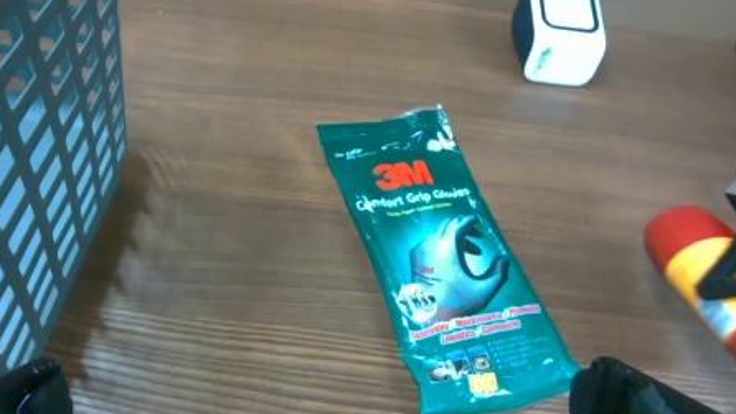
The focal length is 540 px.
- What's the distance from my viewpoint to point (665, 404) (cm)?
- 7.8 centimeters
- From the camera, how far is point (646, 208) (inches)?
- 22.2 inches
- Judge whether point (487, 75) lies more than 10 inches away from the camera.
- yep
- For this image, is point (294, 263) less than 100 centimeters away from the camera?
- yep
